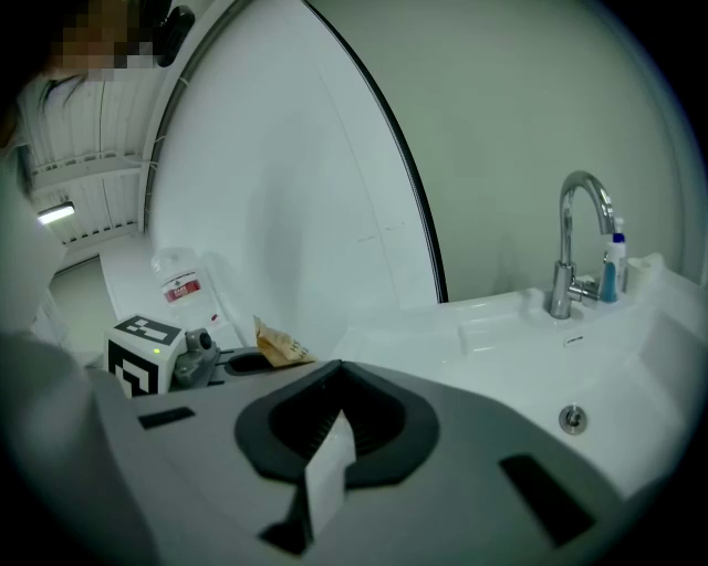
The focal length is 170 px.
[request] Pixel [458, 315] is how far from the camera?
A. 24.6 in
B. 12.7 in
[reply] B. 12.7 in
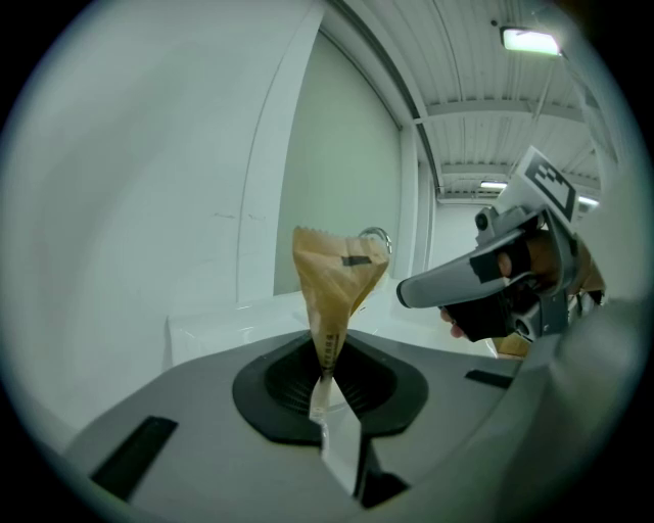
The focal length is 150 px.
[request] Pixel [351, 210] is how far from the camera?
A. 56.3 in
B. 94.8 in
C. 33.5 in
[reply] C. 33.5 in
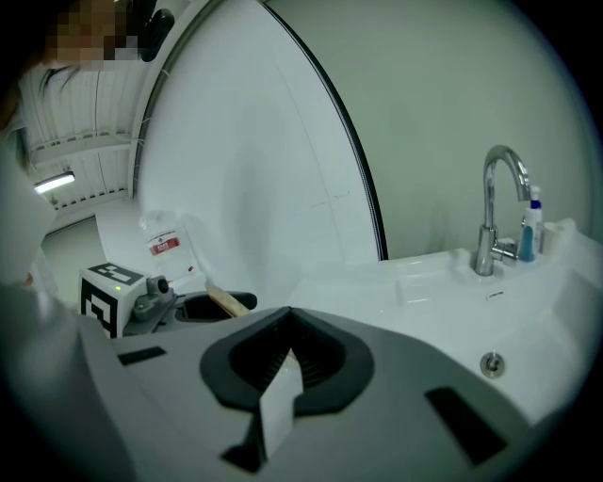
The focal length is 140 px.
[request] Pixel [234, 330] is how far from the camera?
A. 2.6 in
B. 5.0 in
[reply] A. 2.6 in
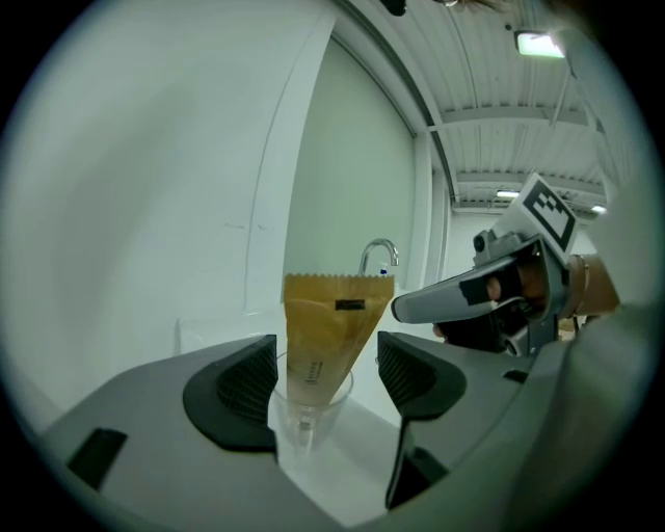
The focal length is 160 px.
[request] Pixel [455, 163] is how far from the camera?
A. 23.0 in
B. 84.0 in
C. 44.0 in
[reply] B. 84.0 in
